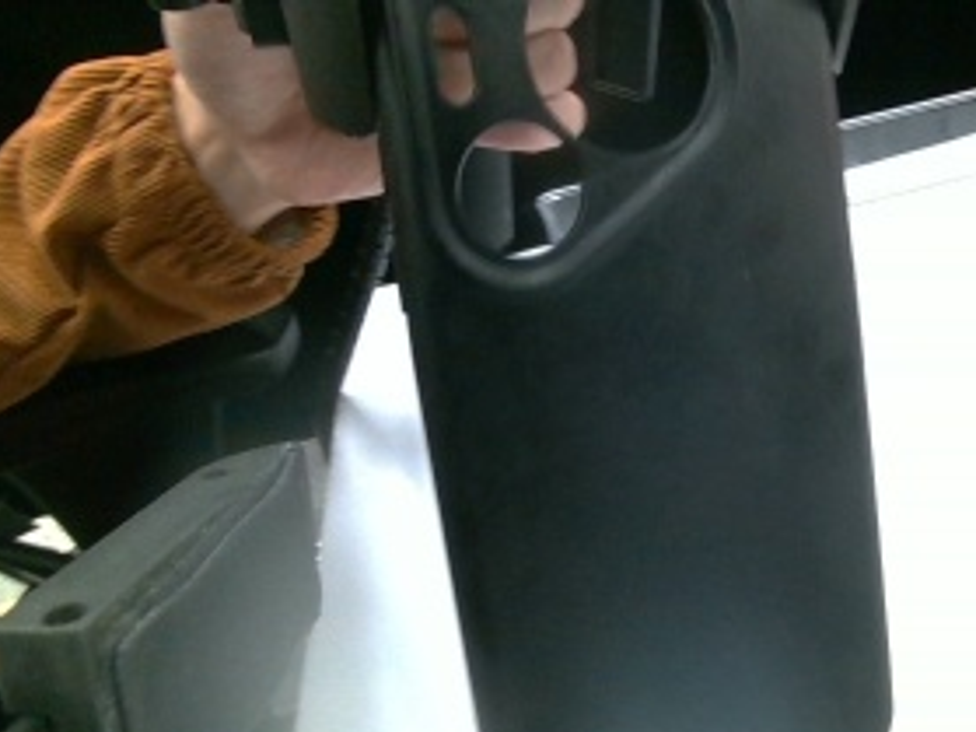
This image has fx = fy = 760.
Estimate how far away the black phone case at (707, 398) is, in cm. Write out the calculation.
True span ≈ 7.1 cm
Endpoints: (429, 427), (861, 383)
Apparent span = √((861 − 429)² + (427 − 383)²) = 434 px
Depth = focal length × true span ÷ apparent span = 760 × 7.1 ÷ 434 = 12.4 cm
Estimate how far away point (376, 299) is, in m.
0.490
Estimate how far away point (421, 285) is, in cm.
10.6
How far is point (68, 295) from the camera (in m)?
0.303
